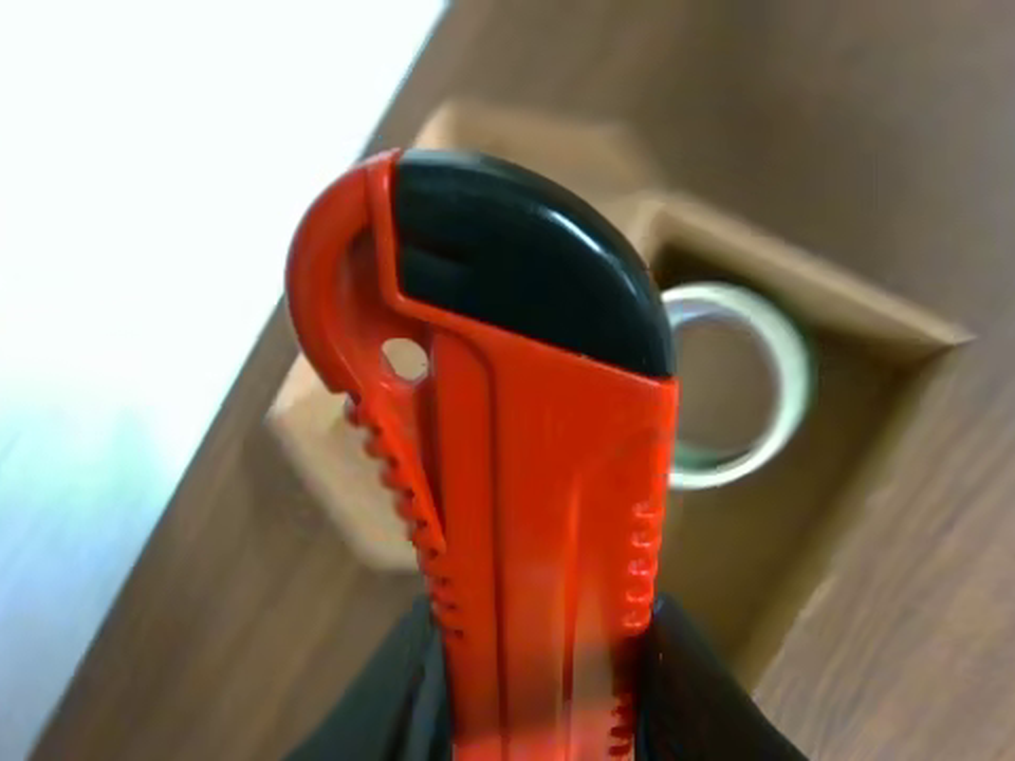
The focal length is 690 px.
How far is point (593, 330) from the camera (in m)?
0.07
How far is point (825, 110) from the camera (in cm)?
37.6
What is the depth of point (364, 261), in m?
0.07
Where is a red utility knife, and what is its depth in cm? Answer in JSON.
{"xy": [455, 256], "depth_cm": 6.6}
